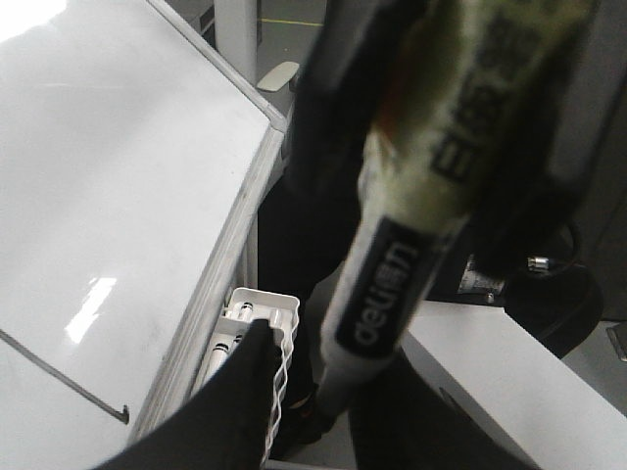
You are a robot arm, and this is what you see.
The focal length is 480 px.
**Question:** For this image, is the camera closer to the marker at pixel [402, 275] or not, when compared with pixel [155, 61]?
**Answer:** yes

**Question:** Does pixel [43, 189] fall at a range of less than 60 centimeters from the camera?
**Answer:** yes

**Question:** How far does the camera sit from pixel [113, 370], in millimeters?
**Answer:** 239 millimeters

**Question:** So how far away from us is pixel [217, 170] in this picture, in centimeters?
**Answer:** 36.9 centimeters

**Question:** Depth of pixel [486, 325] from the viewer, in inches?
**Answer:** 16.7 inches

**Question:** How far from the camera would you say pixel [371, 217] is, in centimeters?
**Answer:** 7.0 centimeters

